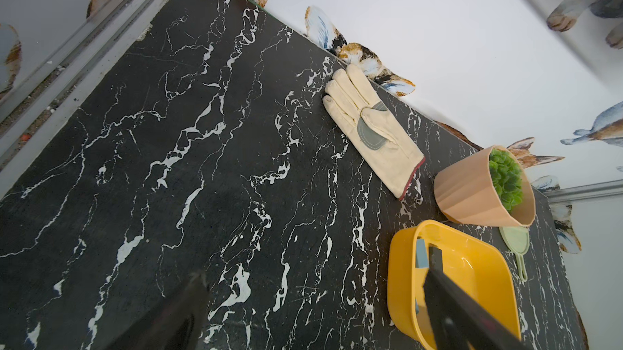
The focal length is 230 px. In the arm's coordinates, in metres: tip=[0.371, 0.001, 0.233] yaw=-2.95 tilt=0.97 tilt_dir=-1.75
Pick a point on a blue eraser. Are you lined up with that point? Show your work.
Blue eraser: pixel (422, 254)
Where the gripper would land, going straight down: (231, 267)
Offset right in the picture ≈ 0.313 m
Offset up in the picture ≈ 0.015 m
Picture right, in the arm's axes = (cos(yaw), sin(yaw)) = (cos(-2.95), sin(-2.95)) = (-0.982, -0.190)
Picture up, in the arm's axes = (-sin(yaw), cos(yaw)) = (0.190, -0.982)
Move = offset right × picture right + offset up × picture up = 0.313 × (-0.982, -0.190) + 0.015 × (0.190, -0.982) = (-0.305, -0.074) m
New position = tip + move = (0.371, 0.001) + (-0.305, -0.074) = (0.066, -0.073) m
Distance to move = √((-0.305)² + (-0.074)²) = 0.314 m
Lined up (within 0.02 m)? 0.314 ≥ 0.02, so no
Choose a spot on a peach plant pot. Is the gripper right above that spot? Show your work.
Peach plant pot: pixel (467, 200)
Where the gripper would land, going straight down: (231, 267)
Offset right in the picture ≈ 0.377 m
Offset up in the picture ≈ 0.097 m
Picture right, in the arm's axes = (cos(yaw), sin(yaw)) = (cos(-2.95), sin(-2.95)) = (-0.982, -0.190)
Picture up, in the arm's axes = (-sin(yaw), cos(yaw)) = (0.190, -0.982)
Move = offset right × picture right + offset up × picture up = 0.377 × (-0.982, -0.190) + 0.097 × (0.190, -0.982) = (-0.352, -0.167) m
New position = tip + move = (0.371, 0.001) + (-0.352, -0.167) = (0.019, -0.166) m
Distance to move = √((-0.352)² + (-0.167)²) = 0.390 m
Lined up (within 0.02 m)? 0.390 ≥ 0.02, so no
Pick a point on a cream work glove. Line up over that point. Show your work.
Cream work glove: pixel (358, 112)
Where the gripper would land, going straight down: (231, 267)
Offset right in the picture ≈ 0.194 m
Offset up in the picture ≈ 0.252 m
Picture right, in the arm's axes = (cos(yaw), sin(yaw)) = (cos(-2.95), sin(-2.95)) = (-0.982, -0.190)
Picture up, in the arm's axes = (-sin(yaw), cos(yaw)) = (0.190, -0.982)
Move = offset right × picture right + offset up × picture up = 0.194 × (-0.982, -0.190) + 0.252 × (0.190, -0.982) = (-0.143, -0.284) m
New position = tip + move = (0.371, 0.001) + (-0.143, -0.284) = (0.228, -0.283) m
Distance to move = √((-0.143)² + (-0.284)²) = 0.318 m
Lined up already (within 0.02 m)? 0.318 ≥ 0.02, so no
